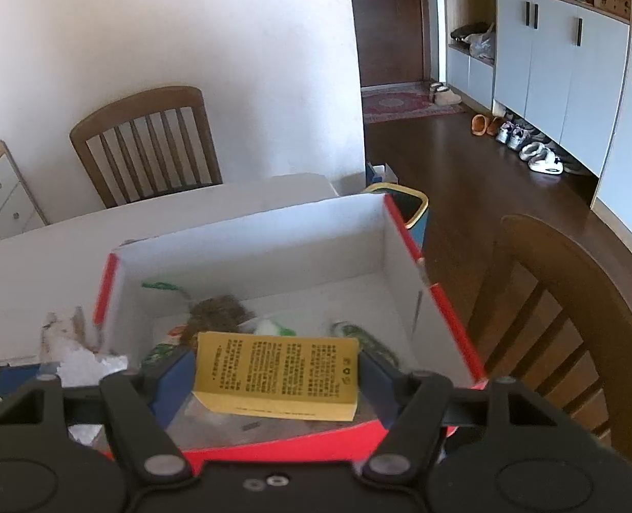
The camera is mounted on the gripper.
1. In three-dimensional space, how far apart are the surface at column 212, row 142 and the surface at column 466, row 318? Tell me briefly.
Roughly 40.7 inches in a straight line.
2. The surface at column 212, row 142 is how far from the camera? Tell me briefly.
Approximately 44.6 inches.
3. I'd like to know the distance between the surface at column 275, row 103 and the surface at column 13, row 54. Tell me briefly.
Best guess: 36.4 inches.
4. What's the range from the camera to the surface at column 466, row 318? Tell me briefly.
It's roughly 49.5 inches from the lens.
5. Give the depth of the surface at column 380, row 132 relative to the camera. Tell me briefly.
90.6 inches.
